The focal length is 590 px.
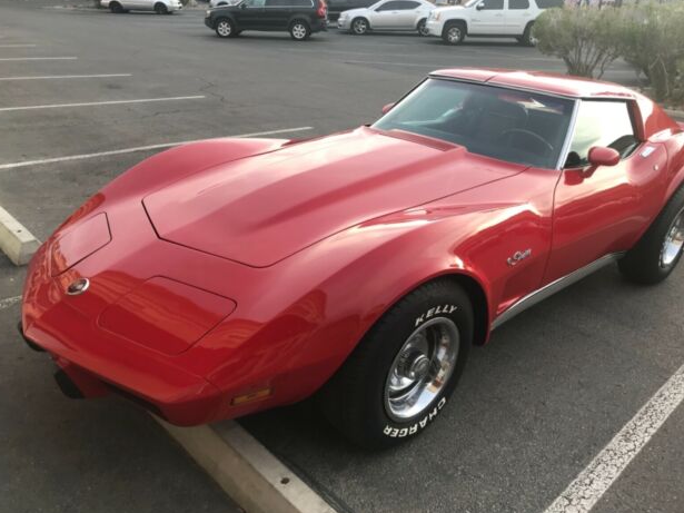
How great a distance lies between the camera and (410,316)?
2.22 metres

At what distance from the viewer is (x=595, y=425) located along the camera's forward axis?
9.05ft

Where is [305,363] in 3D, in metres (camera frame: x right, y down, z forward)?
(-0.13, 0.37, 2.03)

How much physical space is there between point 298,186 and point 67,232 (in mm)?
1081

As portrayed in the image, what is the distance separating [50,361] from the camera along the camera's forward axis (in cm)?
297

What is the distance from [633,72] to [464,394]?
56.6ft

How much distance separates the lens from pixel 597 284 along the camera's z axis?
4234 millimetres

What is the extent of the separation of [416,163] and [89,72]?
10675 millimetres

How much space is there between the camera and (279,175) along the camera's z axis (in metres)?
2.89

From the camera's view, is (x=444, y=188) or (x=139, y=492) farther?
(x=444, y=188)

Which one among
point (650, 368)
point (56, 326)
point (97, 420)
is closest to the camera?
point (56, 326)

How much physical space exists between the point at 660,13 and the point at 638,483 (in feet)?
36.2

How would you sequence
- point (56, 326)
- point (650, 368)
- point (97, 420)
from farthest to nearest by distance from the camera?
point (650, 368) → point (97, 420) → point (56, 326)

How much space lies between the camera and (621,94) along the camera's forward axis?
383 centimetres

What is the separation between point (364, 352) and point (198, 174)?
1434mm

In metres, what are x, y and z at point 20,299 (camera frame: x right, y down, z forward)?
(-1.91, 0.26, 3.53)

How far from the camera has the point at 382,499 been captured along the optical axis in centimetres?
228

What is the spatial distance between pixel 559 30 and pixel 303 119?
6.53 meters

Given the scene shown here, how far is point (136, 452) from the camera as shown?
8.04 feet

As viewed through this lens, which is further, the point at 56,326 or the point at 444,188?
the point at 444,188

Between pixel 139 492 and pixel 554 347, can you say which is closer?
pixel 139 492

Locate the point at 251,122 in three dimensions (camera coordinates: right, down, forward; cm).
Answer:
(-127, -188, 832)

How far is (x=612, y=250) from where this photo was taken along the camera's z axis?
3619 millimetres
